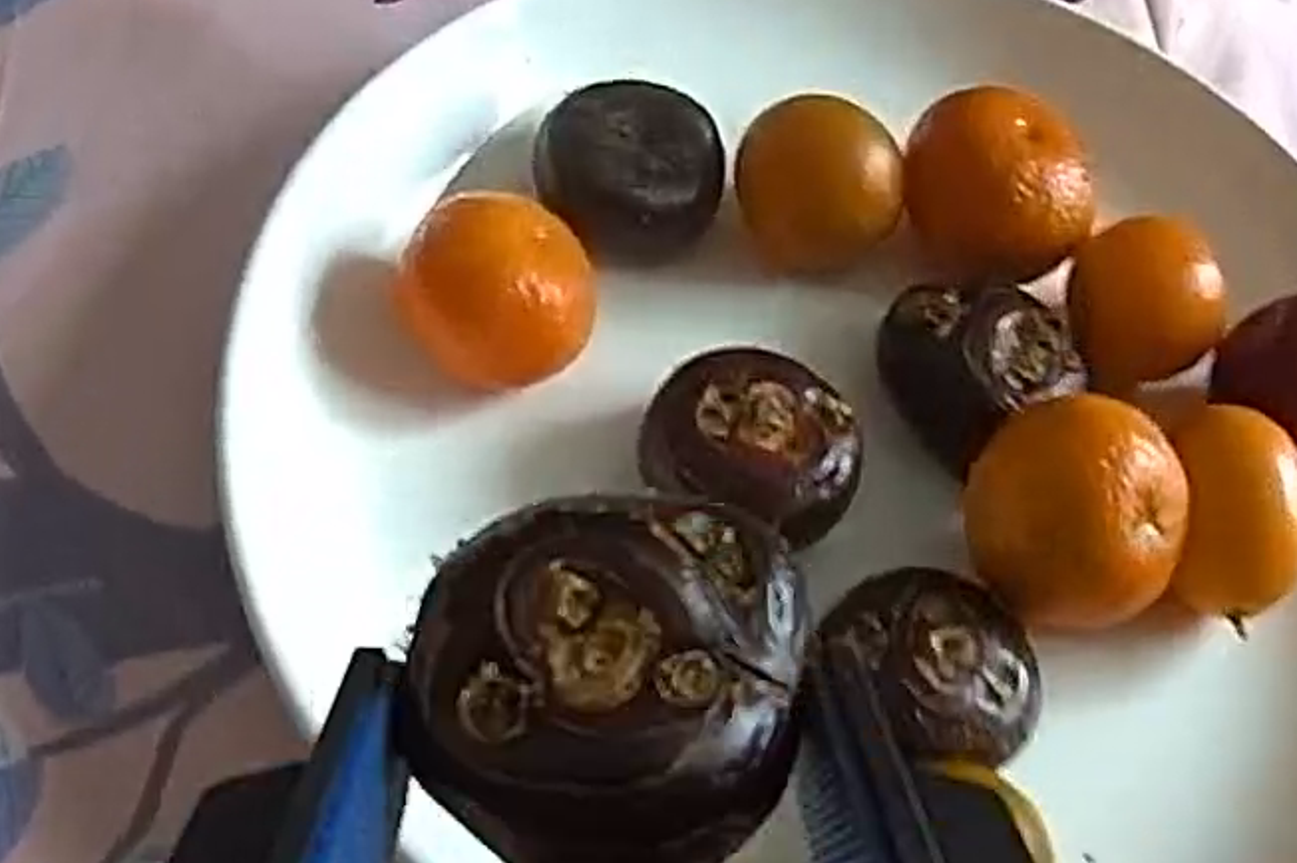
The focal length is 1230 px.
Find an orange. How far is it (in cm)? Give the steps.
Location: (492, 275)
Endpoints: (394, 291), (593, 291)
Size in pixels = 593 - 394 = 199 px
Actual size: about 3.7 cm
Distance from the camera = focal length * actual size / size in pixels = 1230 * 3.7 / 199 = 22.9 cm
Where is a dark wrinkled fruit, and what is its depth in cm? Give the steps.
Location: (601, 651)
Endpoints: (402, 684), (797, 732)
Size in pixels = sqrt((797 - 402)^2 + (732 - 684)^2) = 398 px
Actual size: about 3.7 cm
Distance from the camera = focal length * actual size / size in pixels = 1230 * 3.7 / 398 = 11.4 cm
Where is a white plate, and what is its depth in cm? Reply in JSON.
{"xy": [1198, 768], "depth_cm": 20.0}
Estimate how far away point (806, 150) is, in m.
0.242
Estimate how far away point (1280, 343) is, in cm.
21.9
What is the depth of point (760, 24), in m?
0.285
